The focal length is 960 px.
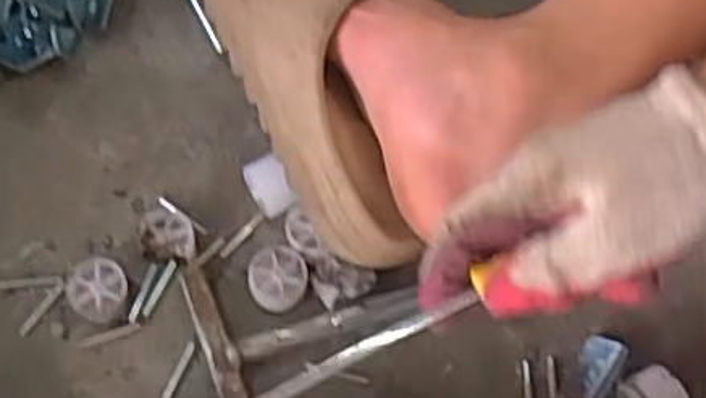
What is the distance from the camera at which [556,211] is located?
15.87 inches

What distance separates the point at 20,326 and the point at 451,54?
29.7cm

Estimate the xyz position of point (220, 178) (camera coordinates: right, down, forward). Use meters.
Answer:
(-0.084, -0.013, 0.604)

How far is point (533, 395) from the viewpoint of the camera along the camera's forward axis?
0.560 meters

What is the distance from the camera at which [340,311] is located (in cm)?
56.3

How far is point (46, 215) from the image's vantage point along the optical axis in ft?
1.932

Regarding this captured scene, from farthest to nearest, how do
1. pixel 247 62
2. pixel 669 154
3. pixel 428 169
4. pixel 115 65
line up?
pixel 115 65, pixel 247 62, pixel 428 169, pixel 669 154

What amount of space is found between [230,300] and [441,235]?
0.190m

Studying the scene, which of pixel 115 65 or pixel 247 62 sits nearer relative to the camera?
pixel 247 62

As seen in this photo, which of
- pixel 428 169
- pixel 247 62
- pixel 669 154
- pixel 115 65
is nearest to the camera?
pixel 669 154

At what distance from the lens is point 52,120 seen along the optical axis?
0.614 m

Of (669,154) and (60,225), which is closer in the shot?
(669,154)

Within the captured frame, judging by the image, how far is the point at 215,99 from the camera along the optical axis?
627 millimetres

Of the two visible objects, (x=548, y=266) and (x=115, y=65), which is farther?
(x=115, y=65)

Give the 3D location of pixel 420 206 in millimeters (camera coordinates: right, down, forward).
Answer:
(36, 4, 511)

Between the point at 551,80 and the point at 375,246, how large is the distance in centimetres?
13.6

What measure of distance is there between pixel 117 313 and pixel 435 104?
0.725 ft

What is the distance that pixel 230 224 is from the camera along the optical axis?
0.594 metres

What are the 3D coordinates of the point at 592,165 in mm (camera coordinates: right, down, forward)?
(97, -14, 393)

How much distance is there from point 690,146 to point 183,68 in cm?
35.6

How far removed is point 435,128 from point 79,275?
0.223 metres

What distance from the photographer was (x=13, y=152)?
60.4 cm

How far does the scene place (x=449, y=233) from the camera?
43.1 cm
